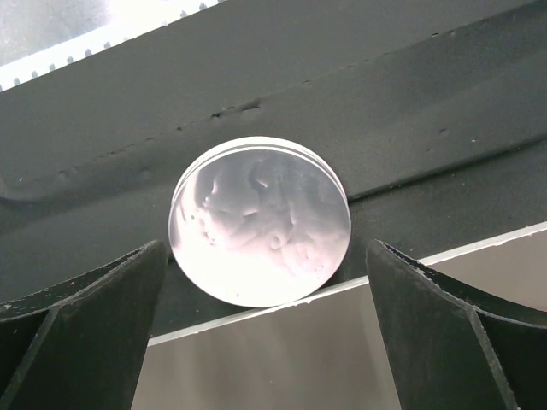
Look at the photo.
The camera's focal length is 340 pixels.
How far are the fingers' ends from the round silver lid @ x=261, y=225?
Around 1.4 centimetres to the round silver lid @ x=261, y=225.
